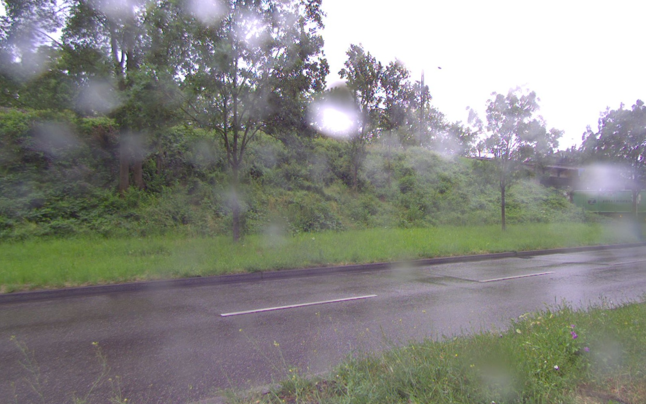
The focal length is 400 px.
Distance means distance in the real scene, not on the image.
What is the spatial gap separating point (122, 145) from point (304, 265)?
11.4 m

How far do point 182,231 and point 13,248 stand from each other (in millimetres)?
5504

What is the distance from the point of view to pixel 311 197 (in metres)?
21.1

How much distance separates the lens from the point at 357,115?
23225mm

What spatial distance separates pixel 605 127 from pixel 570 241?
1582 cm

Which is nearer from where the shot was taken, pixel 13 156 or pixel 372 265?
pixel 372 265

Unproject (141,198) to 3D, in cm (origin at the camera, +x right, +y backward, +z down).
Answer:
(-782, -1715, -16)

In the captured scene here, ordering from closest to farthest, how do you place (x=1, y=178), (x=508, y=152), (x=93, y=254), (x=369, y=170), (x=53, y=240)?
(x=93, y=254) → (x=53, y=240) → (x=1, y=178) → (x=508, y=152) → (x=369, y=170)

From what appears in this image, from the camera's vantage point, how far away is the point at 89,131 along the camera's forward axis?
64.9ft

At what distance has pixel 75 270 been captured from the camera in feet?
27.5

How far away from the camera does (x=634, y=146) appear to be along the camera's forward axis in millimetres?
27274

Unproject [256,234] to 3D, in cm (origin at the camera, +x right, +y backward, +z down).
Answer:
(-258, -1543, 123)

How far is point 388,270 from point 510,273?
3510mm

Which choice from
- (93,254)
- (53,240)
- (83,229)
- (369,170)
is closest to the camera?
(93,254)

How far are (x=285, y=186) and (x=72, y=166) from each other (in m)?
9.67

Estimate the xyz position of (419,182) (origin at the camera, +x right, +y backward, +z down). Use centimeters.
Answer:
(668, -2746, -132)

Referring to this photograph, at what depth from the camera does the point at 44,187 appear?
15.6 meters

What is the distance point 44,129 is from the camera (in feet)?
60.8

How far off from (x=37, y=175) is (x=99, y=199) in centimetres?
287

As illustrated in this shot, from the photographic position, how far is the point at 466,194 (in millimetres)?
27503

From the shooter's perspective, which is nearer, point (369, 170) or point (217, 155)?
point (217, 155)

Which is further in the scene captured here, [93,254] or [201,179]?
[201,179]

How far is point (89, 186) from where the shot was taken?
51.4 feet
